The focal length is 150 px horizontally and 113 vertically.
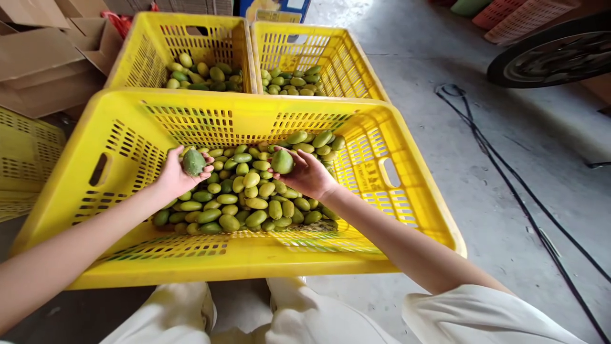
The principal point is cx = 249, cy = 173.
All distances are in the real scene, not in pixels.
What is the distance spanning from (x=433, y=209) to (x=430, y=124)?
33.08 inches

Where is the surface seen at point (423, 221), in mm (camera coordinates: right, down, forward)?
(308, 114, 263)

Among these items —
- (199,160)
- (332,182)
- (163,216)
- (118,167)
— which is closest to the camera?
(332,182)

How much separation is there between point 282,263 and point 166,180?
24.0 centimetres

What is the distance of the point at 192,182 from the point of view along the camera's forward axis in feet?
0.966

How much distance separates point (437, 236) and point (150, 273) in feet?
1.446

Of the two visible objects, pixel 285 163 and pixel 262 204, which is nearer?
pixel 285 163

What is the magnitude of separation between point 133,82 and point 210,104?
0.952 ft

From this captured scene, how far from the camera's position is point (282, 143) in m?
0.462

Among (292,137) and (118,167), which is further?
(292,137)

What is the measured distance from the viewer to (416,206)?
0.273 metres

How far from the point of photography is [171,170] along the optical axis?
253 millimetres

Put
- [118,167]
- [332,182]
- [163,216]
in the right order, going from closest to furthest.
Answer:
[332,182], [118,167], [163,216]

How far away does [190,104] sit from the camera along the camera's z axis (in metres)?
0.323

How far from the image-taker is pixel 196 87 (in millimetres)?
538

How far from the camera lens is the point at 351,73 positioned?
19.44 inches

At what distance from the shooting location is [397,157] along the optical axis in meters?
0.305

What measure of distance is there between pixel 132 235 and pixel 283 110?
56.3 cm

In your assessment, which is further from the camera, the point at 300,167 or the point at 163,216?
the point at 163,216

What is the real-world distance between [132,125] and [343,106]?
0.495 meters

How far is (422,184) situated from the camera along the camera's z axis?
10.55 inches

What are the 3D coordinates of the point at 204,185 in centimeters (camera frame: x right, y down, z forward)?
(-16.1, 6.1, 52.5)

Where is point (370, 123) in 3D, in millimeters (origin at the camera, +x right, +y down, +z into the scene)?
(298, -160, 367)
